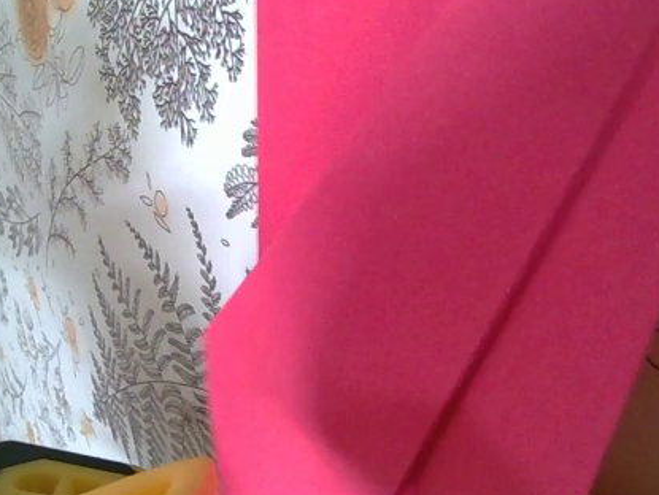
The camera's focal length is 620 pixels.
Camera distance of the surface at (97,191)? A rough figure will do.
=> It's roughly 20 cm from the lens.
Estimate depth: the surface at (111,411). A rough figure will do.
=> Around 24 cm.
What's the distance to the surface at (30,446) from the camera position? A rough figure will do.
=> The surface at (30,446) sits about 17 cm away.
